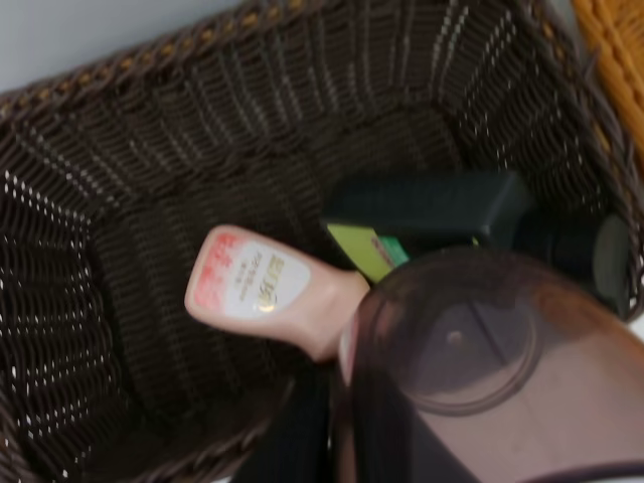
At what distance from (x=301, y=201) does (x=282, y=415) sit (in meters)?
0.254

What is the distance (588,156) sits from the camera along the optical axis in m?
0.267

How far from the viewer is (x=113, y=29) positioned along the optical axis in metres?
0.351

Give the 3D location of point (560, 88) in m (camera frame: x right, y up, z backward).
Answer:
(0.101, 0.068, -0.268)

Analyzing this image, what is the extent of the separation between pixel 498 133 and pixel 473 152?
0.077ft

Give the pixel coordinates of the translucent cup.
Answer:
(473, 373)

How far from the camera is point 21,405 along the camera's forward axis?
0.263 m

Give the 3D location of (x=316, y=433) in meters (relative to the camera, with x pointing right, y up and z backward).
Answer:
(-0.002, -0.029, -0.094)

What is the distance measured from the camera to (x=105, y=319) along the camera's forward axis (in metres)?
0.338

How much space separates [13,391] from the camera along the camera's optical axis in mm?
262

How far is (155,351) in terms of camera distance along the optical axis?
0.337m

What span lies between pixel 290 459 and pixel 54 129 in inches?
10.22

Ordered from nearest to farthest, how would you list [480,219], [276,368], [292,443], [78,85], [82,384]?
[292,443], [480,219], [78,85], [82,384], [276,368]

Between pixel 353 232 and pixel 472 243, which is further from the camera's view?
pixel 353 232

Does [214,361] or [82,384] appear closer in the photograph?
[82,384]

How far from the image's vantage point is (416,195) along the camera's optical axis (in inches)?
10.47

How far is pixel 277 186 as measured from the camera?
0.352m

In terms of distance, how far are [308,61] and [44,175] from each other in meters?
0.146
